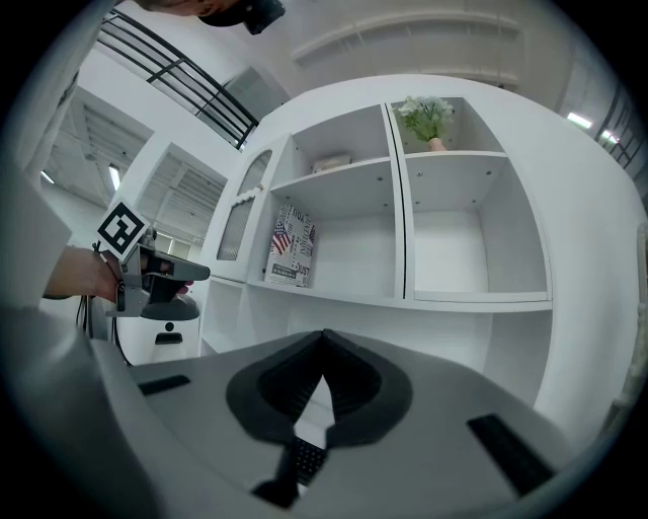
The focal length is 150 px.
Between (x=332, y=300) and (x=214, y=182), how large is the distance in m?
2.15

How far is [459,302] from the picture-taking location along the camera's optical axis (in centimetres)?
18.5

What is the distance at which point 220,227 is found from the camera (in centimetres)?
58.2

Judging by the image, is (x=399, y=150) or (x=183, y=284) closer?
(x=183, y=284)

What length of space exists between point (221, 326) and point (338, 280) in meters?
0.54

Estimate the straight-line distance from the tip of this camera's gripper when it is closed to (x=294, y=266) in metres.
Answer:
0.40

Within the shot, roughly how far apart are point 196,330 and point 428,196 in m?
1.38

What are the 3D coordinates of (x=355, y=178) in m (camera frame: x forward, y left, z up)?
(0.388, -0.086, 0.216)

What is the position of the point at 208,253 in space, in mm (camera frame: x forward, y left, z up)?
(1153, 1019, 34)

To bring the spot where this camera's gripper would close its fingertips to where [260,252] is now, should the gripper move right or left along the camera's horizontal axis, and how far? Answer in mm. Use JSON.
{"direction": "left", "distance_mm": 192}

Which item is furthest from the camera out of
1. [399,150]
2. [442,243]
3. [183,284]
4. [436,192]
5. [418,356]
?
[442,243]

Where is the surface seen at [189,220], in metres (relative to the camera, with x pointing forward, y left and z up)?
(3.015, 3.329, 0.923)

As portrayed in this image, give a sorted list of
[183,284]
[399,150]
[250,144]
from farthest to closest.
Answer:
[250,144], [399,150], [183,284]

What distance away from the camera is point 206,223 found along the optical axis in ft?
10.26

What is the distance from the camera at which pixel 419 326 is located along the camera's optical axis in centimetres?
38.2

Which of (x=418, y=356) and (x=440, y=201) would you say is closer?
(x=418, y=356)

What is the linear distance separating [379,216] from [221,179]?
74.20 inches

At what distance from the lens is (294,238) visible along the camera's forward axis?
1.625ft

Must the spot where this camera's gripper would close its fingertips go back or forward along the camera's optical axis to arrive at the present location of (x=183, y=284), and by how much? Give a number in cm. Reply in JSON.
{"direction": "forward", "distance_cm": 11.0}

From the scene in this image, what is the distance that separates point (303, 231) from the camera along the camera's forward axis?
538mm

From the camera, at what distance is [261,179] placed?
52.7cm

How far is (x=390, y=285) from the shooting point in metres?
0.46

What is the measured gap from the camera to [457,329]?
330 millimetres

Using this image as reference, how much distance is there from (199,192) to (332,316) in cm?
281.3

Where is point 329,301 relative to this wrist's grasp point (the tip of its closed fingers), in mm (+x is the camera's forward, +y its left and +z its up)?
(420, -25, -101)
